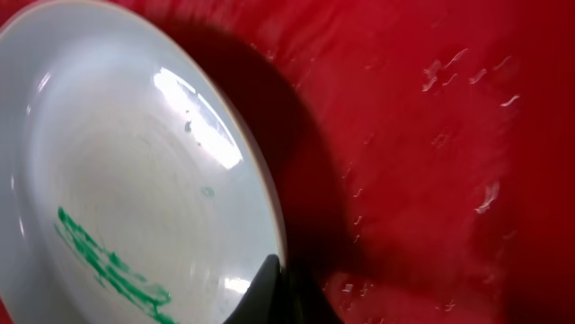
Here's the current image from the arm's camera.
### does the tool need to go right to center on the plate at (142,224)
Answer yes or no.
no

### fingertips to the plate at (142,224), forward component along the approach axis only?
around 1.2 inches

